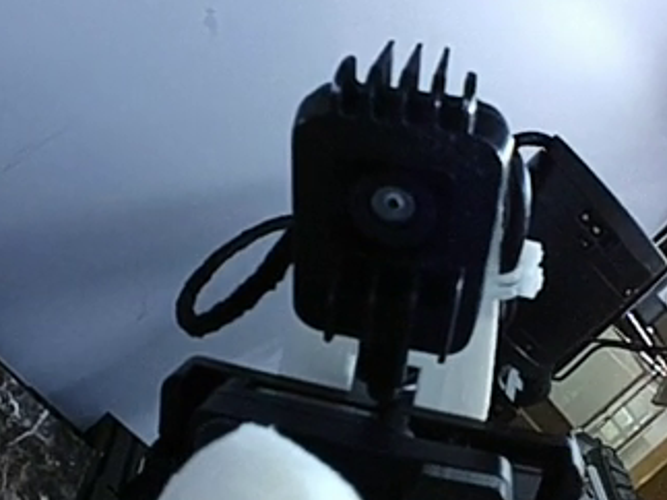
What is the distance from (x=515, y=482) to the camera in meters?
0.157

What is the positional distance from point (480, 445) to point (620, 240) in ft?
0.274

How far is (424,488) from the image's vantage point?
0.135 m

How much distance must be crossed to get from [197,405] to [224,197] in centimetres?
56.3

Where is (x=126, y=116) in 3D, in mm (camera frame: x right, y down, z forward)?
(-203, -132, 670)

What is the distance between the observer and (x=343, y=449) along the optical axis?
145 mm

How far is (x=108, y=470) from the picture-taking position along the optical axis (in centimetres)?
68.5

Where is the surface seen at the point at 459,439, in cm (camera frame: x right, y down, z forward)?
(3.1, 4.5, 16.4)

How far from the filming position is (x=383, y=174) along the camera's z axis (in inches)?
4.67

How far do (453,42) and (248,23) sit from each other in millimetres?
202

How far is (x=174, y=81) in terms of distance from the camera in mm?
665

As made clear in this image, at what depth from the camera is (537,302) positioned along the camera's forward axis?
0.217 metres

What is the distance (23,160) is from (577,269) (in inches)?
24.04

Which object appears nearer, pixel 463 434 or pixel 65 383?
pixel 463 434

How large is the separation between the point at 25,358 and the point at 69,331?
0.065m

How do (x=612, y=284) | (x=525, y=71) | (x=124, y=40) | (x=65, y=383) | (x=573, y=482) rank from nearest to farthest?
(x=573, y=482)
(x=612, y=284)
(x=124, y=40)
(x=525, y=71)
(x=65, y=383)

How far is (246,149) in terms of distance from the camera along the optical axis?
2.265 feet

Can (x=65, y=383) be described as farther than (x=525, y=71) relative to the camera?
Yes

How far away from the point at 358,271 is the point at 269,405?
44 millimetres

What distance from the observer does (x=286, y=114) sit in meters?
0.683

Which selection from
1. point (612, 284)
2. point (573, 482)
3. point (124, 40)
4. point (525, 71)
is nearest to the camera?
point (573, 482)

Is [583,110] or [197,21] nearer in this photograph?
[197,21]

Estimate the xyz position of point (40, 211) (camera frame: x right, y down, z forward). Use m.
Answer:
(-0.302, -0.039, 0.689)
